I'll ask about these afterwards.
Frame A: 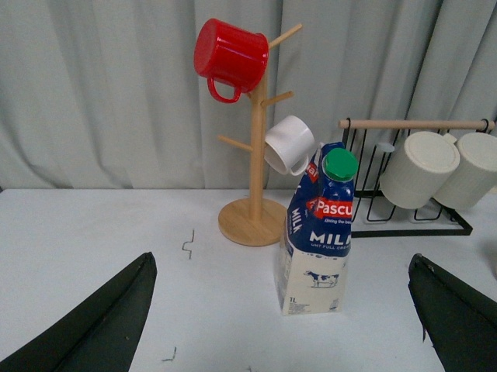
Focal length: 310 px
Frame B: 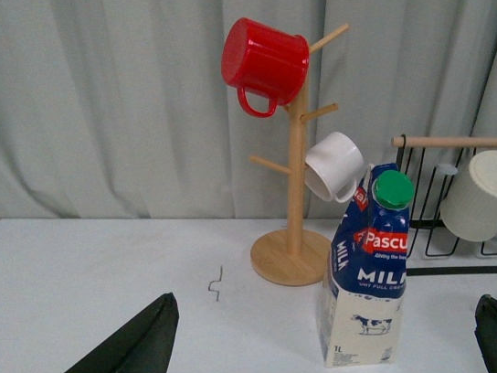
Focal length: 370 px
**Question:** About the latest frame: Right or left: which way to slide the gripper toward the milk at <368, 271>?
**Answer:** right

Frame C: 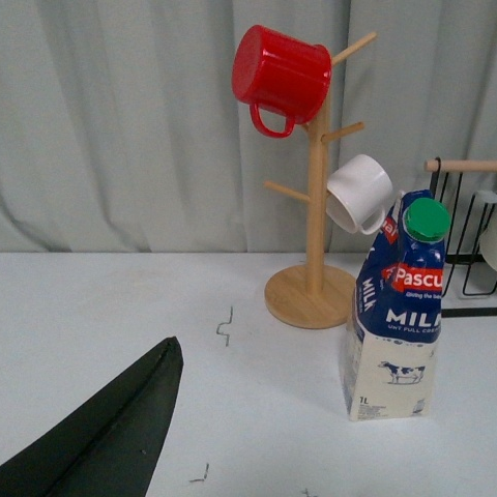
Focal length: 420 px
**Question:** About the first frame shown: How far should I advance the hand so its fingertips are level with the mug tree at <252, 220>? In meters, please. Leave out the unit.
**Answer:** 0.350

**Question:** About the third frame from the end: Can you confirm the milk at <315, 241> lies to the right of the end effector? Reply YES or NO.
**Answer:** YES

